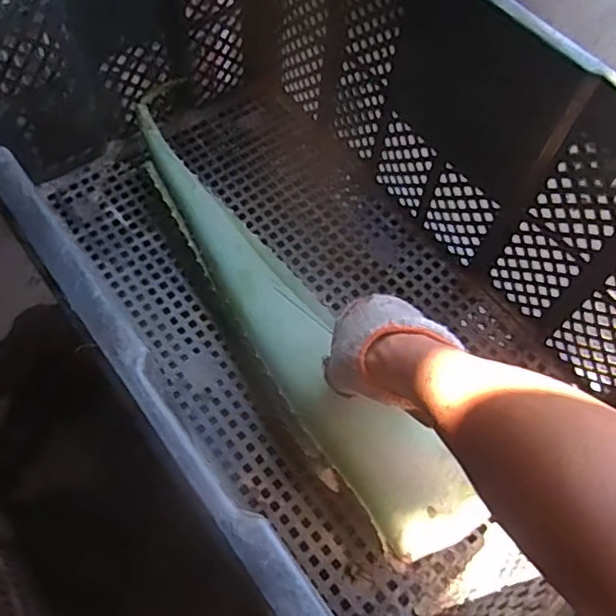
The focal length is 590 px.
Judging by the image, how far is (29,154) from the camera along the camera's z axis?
0.870m

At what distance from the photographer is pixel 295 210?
703 millimetres

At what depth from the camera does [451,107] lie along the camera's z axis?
1.803 feet

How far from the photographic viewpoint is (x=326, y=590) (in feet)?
1.645

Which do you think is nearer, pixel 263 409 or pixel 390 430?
pixel 390 430

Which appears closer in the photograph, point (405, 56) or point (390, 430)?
point (390, 430)

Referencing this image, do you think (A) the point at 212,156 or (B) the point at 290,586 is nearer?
(B) the point at 290,586

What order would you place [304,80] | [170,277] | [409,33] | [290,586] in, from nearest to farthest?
1. [290,586]
2. [409,33]
3. [170,277]
4. [304,80]

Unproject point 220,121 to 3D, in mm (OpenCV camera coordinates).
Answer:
(-113, -239, 758)

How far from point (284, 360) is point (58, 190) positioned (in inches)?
13.93

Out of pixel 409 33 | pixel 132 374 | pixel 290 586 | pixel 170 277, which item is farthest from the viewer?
pixel 170 277

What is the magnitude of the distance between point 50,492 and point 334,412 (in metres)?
0.474

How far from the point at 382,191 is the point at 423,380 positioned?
0.415 metres

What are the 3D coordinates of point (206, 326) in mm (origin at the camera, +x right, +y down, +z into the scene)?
(-106, 20, 622)

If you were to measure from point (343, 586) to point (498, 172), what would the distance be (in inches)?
15.44

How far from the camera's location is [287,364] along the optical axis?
0.545 meters

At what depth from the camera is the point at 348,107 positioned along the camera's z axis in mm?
698

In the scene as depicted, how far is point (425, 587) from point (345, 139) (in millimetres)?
501

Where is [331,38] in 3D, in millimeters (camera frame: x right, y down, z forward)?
(26, -295, 647)

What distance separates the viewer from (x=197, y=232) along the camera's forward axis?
2.043 ft

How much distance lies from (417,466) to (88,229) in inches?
17.33

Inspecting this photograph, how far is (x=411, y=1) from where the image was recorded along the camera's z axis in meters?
0.528

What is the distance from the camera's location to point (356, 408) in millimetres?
503
